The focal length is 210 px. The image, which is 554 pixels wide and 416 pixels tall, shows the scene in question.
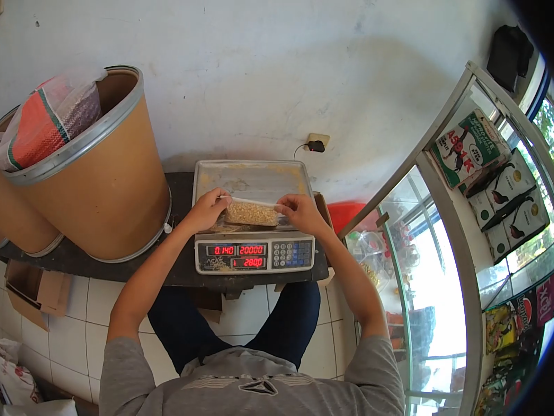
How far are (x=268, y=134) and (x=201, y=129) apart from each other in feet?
0.717

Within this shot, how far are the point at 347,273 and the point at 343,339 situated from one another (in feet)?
2.209

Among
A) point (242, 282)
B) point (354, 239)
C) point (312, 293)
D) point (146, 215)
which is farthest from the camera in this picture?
point (354, 239)

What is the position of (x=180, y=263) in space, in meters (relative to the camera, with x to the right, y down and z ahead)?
(-0.252, 0.147, 0.511)

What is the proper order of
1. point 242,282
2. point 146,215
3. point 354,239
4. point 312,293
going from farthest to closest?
point 354,239 → point 312,293 → point 242,282 → point 146,215

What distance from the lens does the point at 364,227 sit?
1.025m

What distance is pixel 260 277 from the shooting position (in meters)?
0.578

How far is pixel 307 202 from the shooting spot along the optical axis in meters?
0.471

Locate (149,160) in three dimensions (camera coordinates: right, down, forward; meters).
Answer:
(-0.285, -0.109, 0.412)

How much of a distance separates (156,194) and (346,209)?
0.963m

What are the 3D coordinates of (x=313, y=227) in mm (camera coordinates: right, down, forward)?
(80, 42, 465)

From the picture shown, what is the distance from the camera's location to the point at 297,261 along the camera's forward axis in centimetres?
58.1

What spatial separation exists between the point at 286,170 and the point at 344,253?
1.051 feet

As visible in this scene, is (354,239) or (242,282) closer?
(242,282)

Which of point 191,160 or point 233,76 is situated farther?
point 191,160

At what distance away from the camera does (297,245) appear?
1.904 feet

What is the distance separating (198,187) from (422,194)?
3.182ft

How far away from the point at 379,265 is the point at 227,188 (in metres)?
0.794

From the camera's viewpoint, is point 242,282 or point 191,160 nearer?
point 242,282

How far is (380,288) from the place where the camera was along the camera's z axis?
2.657 ft

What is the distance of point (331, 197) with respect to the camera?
109.2 centimetres

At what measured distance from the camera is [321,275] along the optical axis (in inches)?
24.88

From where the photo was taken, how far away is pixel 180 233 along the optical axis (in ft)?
1.309
